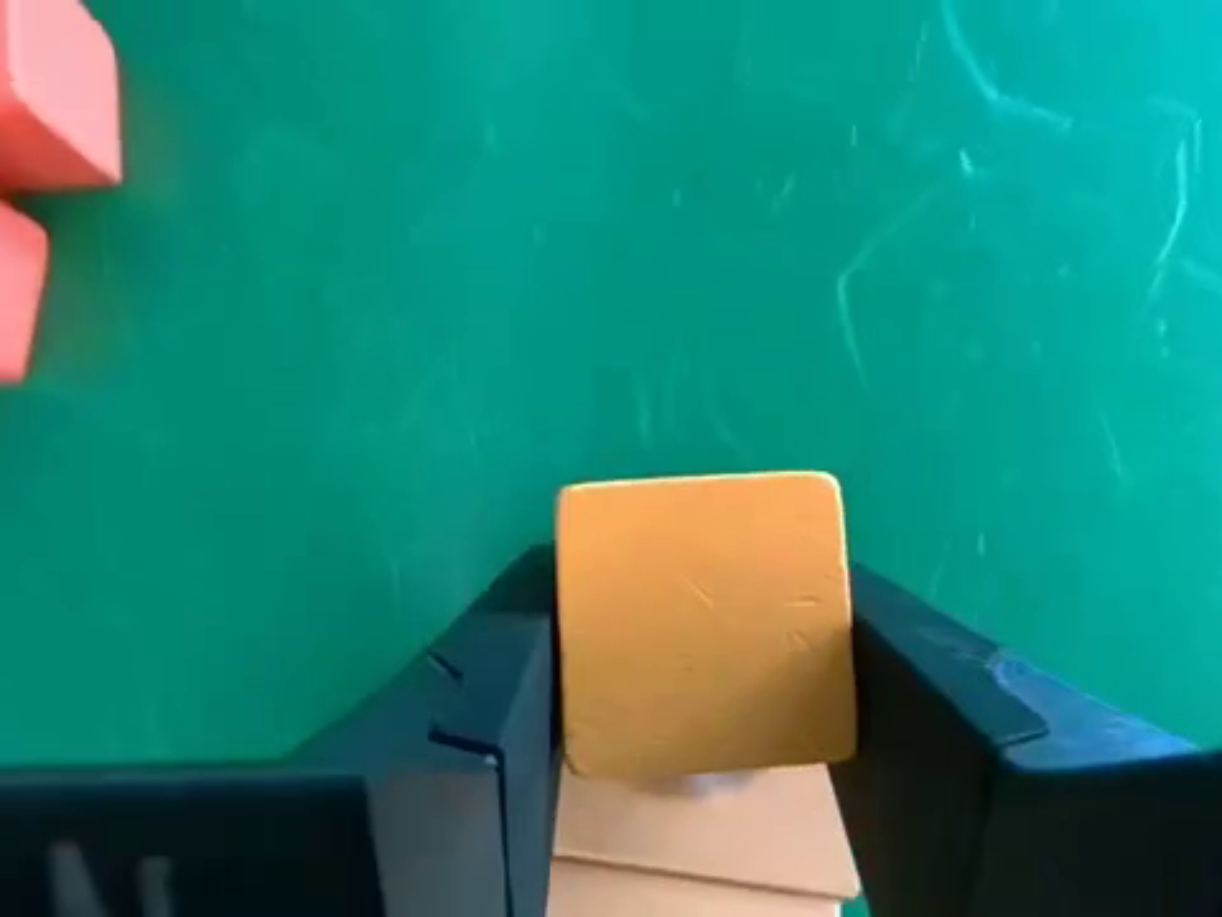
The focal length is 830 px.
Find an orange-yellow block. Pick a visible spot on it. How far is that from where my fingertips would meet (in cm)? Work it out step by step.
Where the fingertips would meet: at (708, 596), depth ≈ 10.9 cm
Orange-yellow block: at (701, 559), depth ≈ 8.6 cm
Ahead = object depth − fingertip depth = 8.6 − 10.9 = -2.3 cm
Right of the fingertips ≈ -0.3 cm
Down from the fingertips ≈ -0.8 cm
Distance = √(ahead² + right² + down²) = √((-2.3)² + (-0.3)² + (-0.8)²) = 2.5 cm
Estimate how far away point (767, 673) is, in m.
0.085
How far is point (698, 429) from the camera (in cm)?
15.3
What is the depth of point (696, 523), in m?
0.086
